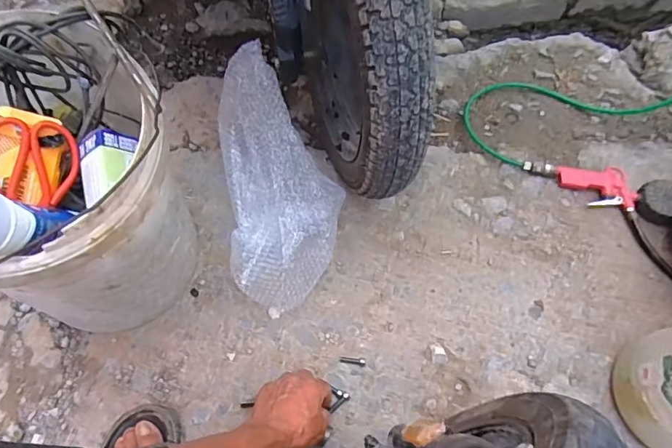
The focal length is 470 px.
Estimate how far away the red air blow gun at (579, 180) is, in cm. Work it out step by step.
Edges: (522, 169), (627, 184)
Physical size ≈ 18.4 cm
Apparent size = sqrt((627 - 522)^2 + (184 - 169)^2) = 106 px
Depth = focal length * physical size / apparent size = 470 * 18.4 / 106 = 81.6 cm
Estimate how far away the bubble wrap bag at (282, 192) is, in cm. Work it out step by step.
Edges: (258, 40), (280, 311)
Physical size ≈ 41.4 cm
Apparent size = sqrt((280 - 258)^2 + (311 - 40)^2) = 272 px
Depth = focal length * physical size / apparent size = 470 * 41.4 / 272 = 71.5 cm
